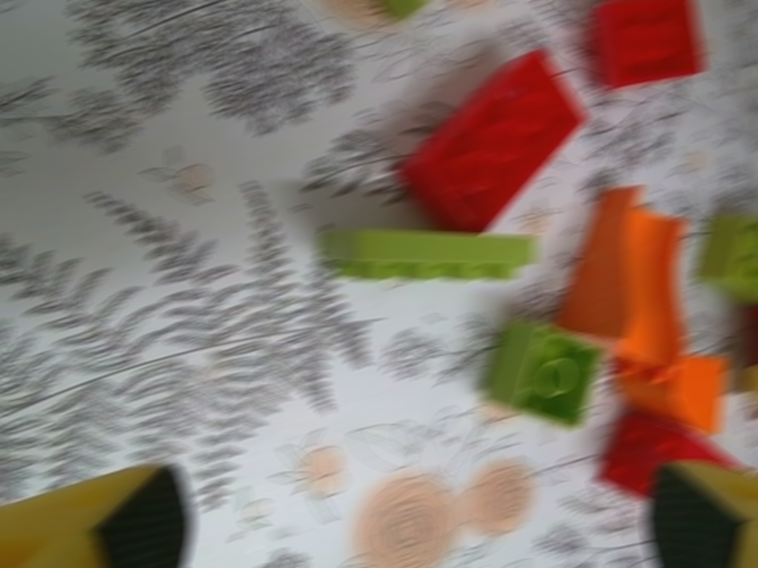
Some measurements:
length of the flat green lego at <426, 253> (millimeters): 69
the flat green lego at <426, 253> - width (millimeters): 15
